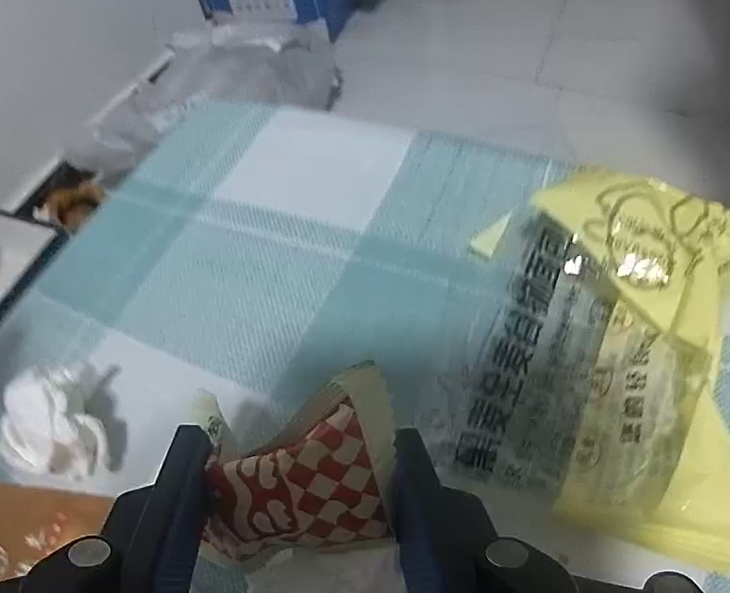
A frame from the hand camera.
Of the spot at (43, 435) and the spot at (80, 179), the one nearer the lens is the spot at (43, 435).
Of the spot at (138, 586) and the spot at (27, 505), the one nearer the lens is the spot at (138, 586).
Of the spot at (64, 451) and the spot at (207, 286), the one nearer the lens is the spot at (64, 451).
The depth of the spot at (497, 445) is 142 mm.
